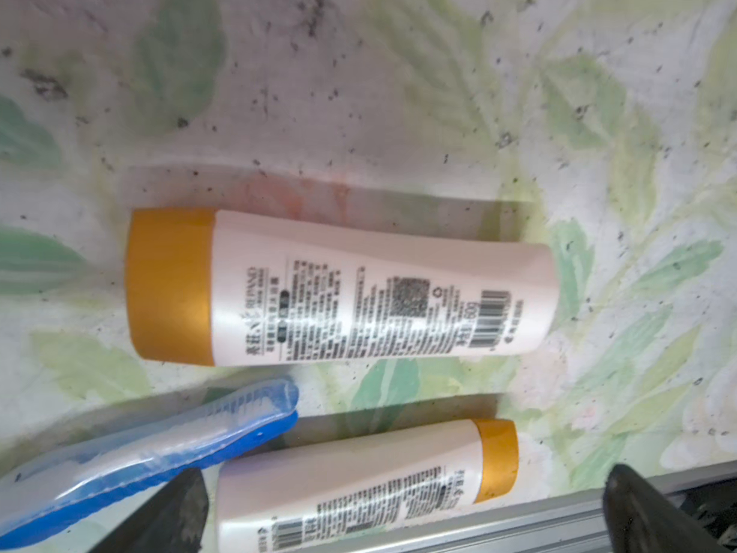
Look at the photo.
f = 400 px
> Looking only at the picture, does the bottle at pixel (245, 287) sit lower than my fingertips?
no
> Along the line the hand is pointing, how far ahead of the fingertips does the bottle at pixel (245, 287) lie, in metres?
0.023 metres
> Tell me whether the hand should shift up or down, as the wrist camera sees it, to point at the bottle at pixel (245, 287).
up
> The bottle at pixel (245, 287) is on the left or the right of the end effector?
left
